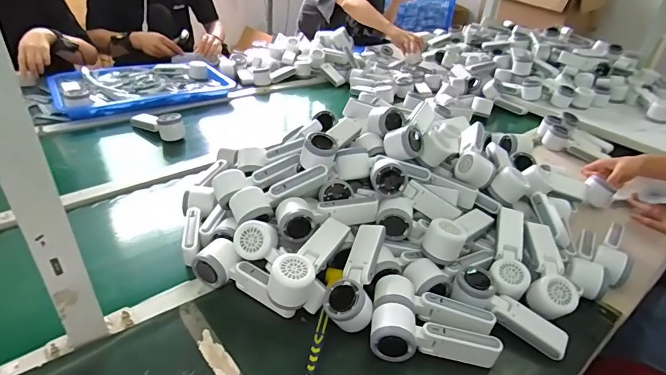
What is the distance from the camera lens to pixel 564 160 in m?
1.046

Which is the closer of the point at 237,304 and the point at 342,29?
the point at 237,304

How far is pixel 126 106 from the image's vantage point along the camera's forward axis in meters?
1.092

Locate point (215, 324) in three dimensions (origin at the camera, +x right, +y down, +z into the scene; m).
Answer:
(-0.162, 0.189, 0.561)

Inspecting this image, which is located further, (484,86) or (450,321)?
(484,86)

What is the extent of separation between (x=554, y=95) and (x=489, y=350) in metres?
1.021

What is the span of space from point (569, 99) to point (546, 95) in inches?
2.72

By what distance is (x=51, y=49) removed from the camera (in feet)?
3.905

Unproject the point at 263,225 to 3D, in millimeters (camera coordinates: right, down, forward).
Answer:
(-104, 56, 608)

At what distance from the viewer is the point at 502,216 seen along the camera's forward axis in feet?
2.294

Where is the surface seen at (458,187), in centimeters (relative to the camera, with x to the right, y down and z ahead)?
(22.5, -0.1, 72.7)

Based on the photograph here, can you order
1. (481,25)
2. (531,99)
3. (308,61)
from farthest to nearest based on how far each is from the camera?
(481,25)
(308,61)
(531,99)

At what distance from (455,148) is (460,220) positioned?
20.2 cm

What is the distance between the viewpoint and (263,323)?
0.574 meters

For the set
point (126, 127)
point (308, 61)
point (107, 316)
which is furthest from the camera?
point (308, 61)

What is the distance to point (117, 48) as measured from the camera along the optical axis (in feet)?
4.764

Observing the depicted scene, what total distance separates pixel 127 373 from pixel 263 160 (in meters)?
0.404

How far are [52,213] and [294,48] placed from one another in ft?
4.097

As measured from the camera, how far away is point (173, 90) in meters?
1.160

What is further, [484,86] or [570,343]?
[484,86]

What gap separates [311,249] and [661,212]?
74.2 centimetres

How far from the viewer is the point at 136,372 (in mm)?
488

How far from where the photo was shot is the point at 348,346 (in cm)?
54.7
